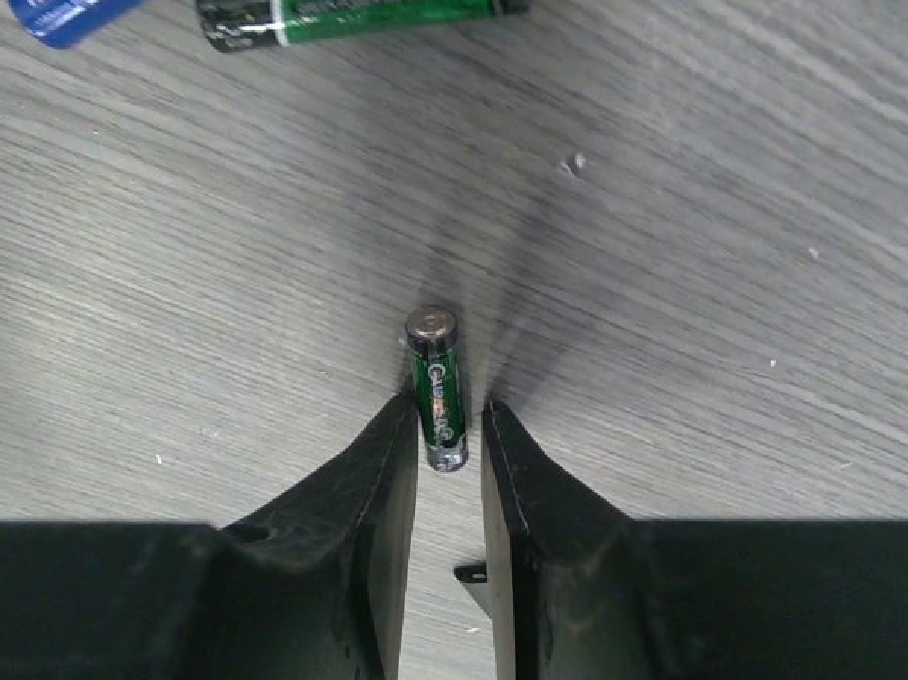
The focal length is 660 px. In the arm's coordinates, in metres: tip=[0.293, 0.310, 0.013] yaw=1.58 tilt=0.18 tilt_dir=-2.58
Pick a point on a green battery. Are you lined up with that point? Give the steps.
Green battery: pixel (431, 322)
Going straight down, the gripper lands at: (447, 407)
Gap right in the picture ≈ -0.003 m
Gap up in the picture ≈ 0.029 m
Picture right, in the arm's axes = (cos(yaw), sin(yaw)) = (cos(1.58), sin(1.58)) = (-0.009, 1.000)
Picture up, in the arm's axes = (-sin(yaw), cos(yaw)) = (-1.000, -0.009)
Move = gap right × picture right + gap up × picture up = -0.003 × (-0.009, 1.000) + 0.029 × (-1.000, -0.009) = (-0.029, -0.003) m
New position = tip + move = (0.293, 0.310) + (-0.029, -0.003) = (0.264, 0.307) m
Length of the move = √((-0.029)² + (-0.003)²) = 0.029 m
Lined up (within 0.02 m)? 0.029 ≥ 0.02, so no
